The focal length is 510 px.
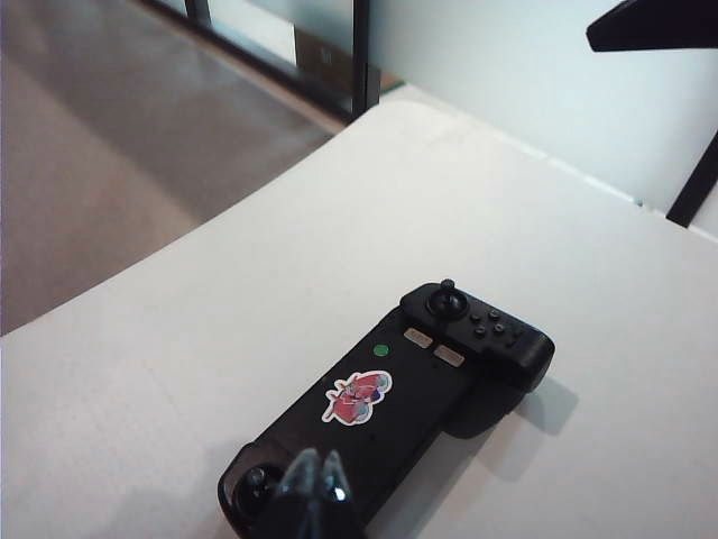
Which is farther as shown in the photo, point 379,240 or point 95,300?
point 379,240

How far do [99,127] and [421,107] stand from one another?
5.947ft

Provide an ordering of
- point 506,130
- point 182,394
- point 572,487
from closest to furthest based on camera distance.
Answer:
point 572,487
point 182,394
point 506,130

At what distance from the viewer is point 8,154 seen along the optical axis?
1.869 meters

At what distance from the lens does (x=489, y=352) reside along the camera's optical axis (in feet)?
1.088

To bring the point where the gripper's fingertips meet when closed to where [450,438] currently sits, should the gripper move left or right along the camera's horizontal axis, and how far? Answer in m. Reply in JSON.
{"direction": "right", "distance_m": 0.063}

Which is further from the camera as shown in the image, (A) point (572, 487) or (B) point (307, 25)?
(B) point (307, 25)

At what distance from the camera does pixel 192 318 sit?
1.305ft

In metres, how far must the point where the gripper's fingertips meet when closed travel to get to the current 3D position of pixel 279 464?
0.204

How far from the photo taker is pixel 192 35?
257.3 centimetres

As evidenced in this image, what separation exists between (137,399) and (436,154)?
1.240 feet

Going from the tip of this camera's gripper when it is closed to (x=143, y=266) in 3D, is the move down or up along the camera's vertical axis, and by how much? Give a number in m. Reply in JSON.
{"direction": "up", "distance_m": 0.042}

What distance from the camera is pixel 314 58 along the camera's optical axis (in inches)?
83.82

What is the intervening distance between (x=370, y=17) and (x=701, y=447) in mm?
1669

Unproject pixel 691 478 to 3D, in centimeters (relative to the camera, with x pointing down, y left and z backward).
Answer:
(13.2, -20.5, -32.4)

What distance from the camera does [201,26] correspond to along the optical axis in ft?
8.344

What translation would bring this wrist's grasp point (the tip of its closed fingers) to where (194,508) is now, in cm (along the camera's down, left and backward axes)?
(10.3, 9.4, -20.9)

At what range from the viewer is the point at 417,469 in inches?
12.69

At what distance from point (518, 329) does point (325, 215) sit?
0.220m

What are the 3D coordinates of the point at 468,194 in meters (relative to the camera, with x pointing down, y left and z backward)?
(-0.076, -0.100, -0.511)

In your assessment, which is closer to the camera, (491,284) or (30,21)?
(491,284)

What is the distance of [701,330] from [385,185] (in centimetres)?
30.2

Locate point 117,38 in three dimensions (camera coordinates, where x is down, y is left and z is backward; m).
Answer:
(-1.143, 1.237, -2.518)

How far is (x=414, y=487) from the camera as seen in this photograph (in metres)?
0.315

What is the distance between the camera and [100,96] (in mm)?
2156

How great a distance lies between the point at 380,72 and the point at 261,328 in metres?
1.664

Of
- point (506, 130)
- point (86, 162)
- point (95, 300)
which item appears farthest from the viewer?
point (86, 162)
